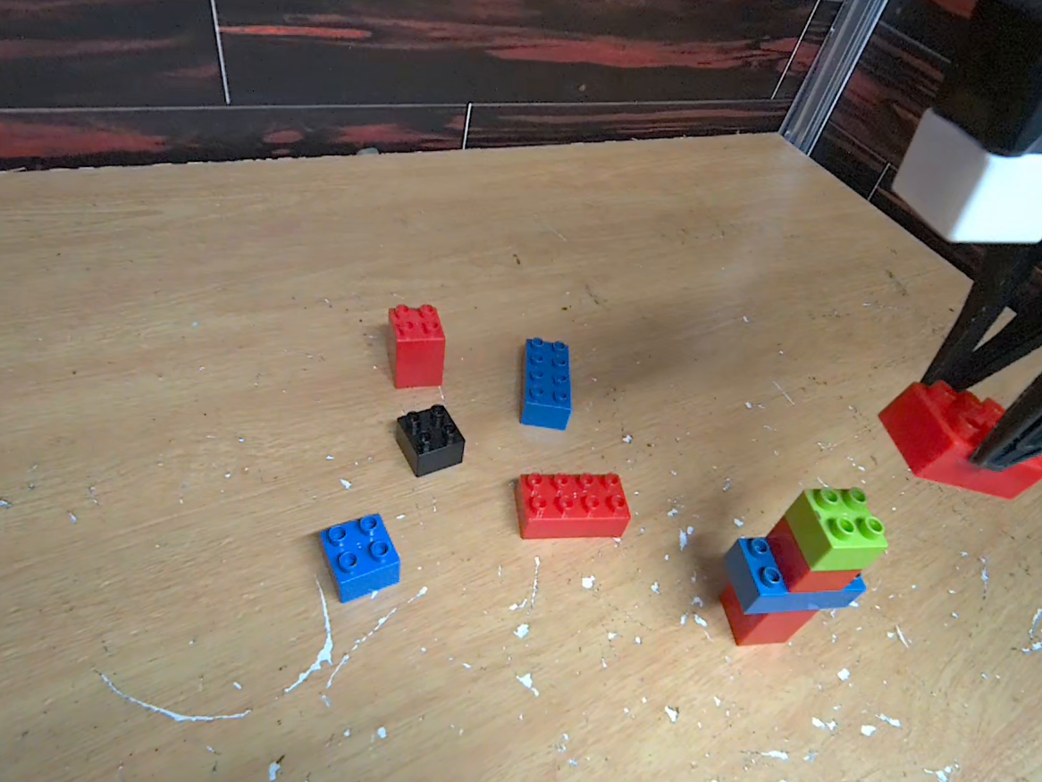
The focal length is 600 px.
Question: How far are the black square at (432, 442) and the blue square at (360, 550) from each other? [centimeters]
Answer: approx. 8.0 centimeters

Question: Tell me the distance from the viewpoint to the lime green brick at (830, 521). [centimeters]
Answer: approx. 27.7 centimeters

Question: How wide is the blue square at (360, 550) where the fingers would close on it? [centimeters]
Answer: approx. 3.2 centimeters

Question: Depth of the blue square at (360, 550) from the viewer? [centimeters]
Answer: approx. 30.4 centimeters

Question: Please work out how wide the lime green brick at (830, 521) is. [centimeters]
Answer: approx. 3.6 centimeters

